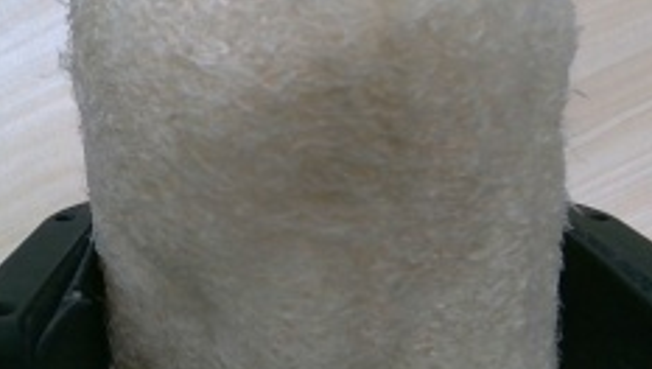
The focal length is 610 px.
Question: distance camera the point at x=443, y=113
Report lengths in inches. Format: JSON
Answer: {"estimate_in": 2.5}

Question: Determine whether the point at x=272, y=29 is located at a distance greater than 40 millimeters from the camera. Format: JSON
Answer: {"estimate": true}

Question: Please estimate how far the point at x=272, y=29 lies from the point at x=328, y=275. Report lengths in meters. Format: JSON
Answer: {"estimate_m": 0.026}

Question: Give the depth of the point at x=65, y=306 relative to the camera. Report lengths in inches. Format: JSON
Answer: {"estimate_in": 2.8}

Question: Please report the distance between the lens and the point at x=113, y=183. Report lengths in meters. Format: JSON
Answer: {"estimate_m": 0.068}

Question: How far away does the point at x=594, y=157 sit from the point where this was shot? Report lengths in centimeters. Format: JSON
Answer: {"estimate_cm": 29.5}

